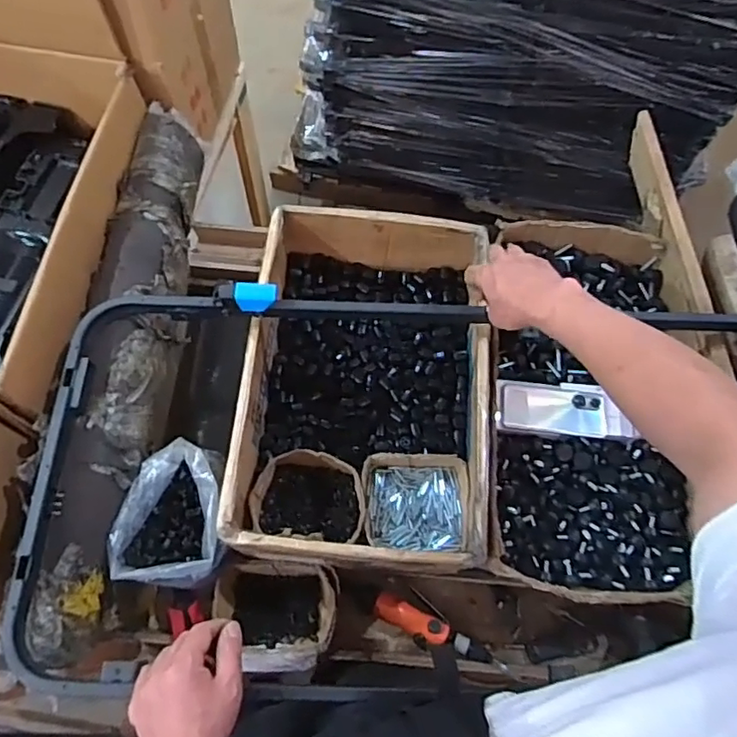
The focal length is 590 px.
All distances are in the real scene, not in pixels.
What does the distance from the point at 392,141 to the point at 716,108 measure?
795 millimetres

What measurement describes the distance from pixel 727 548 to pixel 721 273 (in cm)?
79.9

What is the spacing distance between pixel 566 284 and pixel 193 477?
21.05 inches

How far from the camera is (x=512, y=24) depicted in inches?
52.00

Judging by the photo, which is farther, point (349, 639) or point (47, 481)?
point (349, 639)

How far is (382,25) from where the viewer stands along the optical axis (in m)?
1.409

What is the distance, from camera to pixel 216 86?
3.869 ft

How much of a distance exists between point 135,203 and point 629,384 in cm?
76.0

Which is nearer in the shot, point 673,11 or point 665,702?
point 665,702

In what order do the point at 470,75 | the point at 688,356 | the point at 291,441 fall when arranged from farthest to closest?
1. the point at 470,75
2. the point at 291,441
3. the point at 688,356

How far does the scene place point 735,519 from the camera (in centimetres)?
37.9

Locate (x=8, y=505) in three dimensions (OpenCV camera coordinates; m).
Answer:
(-0.483, 0.183, 0.785)

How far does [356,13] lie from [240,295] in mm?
964

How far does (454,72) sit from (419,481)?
111.6cm

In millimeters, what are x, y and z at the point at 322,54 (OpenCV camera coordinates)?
(-115, -785, 1464)

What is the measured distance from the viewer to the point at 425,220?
915mm

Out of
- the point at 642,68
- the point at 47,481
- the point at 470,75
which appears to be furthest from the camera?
the point at 470,75

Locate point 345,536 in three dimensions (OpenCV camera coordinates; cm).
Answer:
(-3.2, 24.1, 83.7)

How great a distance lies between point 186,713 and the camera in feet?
1.778

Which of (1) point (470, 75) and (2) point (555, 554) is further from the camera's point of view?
(1) point (470, 75)

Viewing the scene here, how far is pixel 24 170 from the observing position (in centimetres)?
97.6

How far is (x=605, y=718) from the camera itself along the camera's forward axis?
0.319 meters

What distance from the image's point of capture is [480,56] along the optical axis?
1.432m
